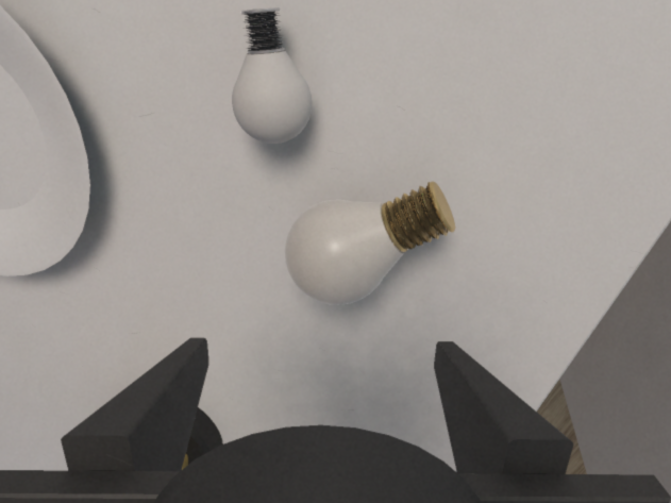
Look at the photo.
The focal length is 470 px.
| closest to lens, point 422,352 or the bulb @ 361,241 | The bulb @ 361,241. |
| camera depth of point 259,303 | 0.296 m. |
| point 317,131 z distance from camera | 0.237 m. |
